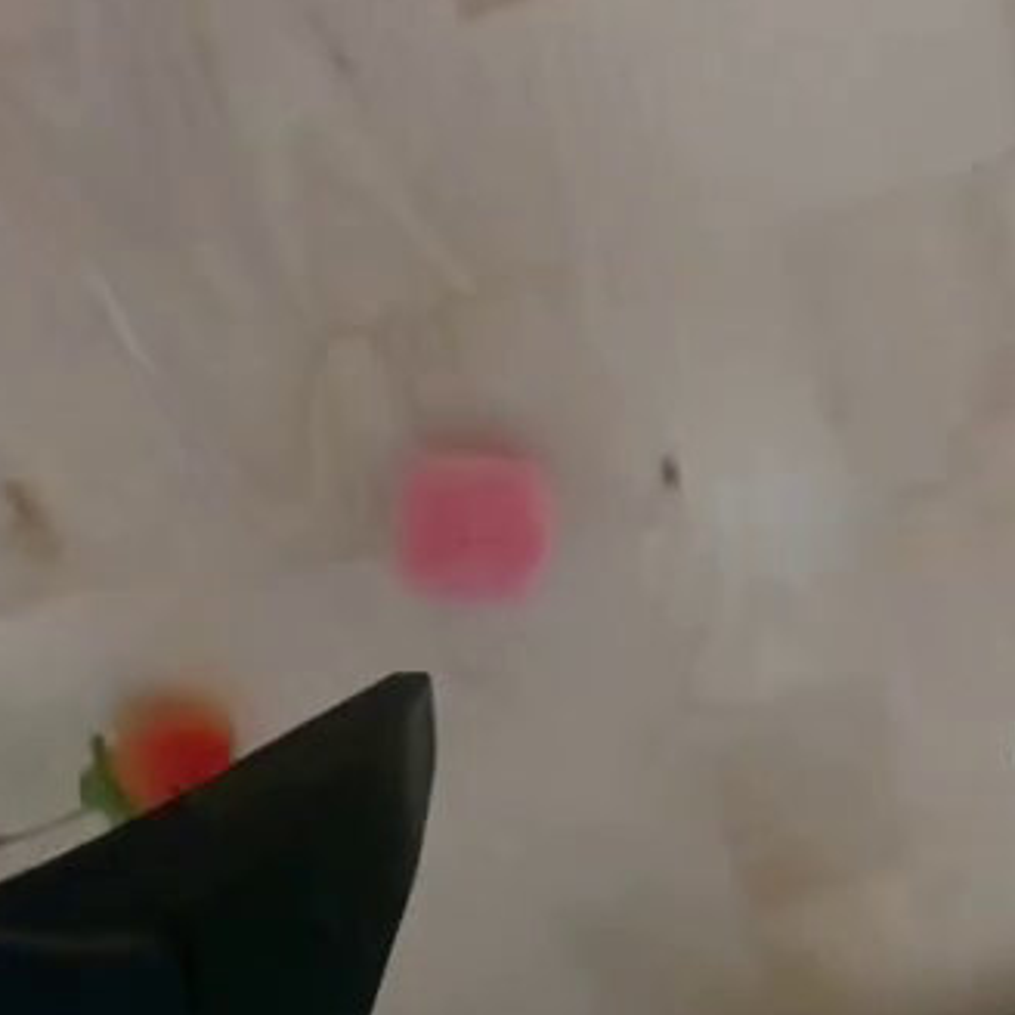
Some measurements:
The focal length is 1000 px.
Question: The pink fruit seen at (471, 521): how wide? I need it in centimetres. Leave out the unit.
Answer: 3.3

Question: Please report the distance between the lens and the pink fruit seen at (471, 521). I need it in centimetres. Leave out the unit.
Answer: 21.3

